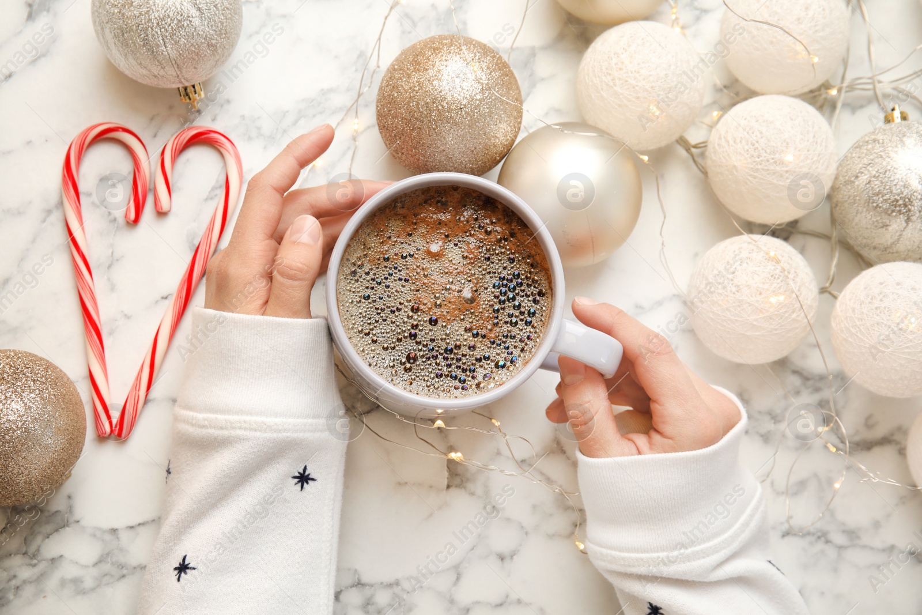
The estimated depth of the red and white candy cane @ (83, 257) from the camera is 39 cm.
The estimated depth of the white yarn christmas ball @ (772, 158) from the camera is 37 cm.
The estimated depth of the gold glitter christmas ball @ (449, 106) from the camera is 35 cm.
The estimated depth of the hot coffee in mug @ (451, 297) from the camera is 34 cm.
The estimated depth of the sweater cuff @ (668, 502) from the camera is 35 cm.
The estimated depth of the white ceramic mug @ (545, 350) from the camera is 33 cm.
